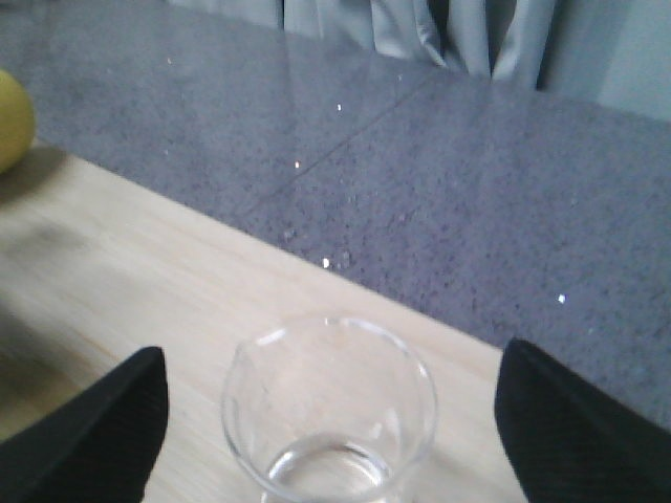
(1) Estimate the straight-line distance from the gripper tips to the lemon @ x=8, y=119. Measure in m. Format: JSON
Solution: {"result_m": 0.250}
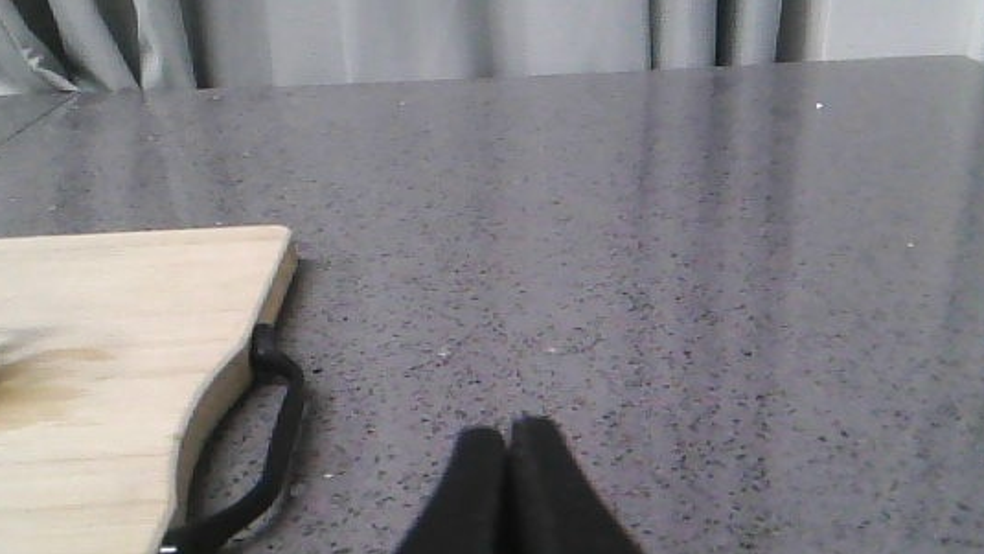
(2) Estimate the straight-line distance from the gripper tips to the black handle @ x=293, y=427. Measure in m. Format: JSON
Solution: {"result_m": 0.164}
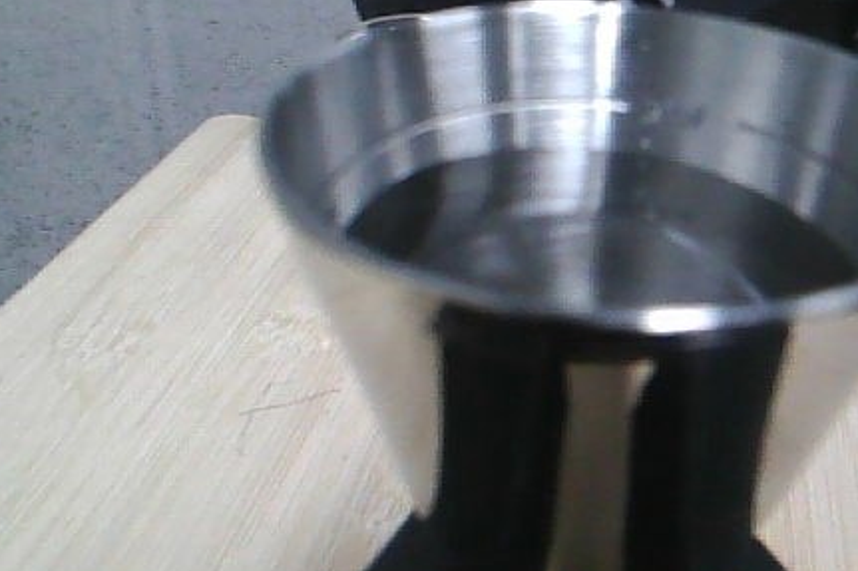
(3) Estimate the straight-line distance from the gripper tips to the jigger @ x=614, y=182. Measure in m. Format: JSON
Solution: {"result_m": 0.049}
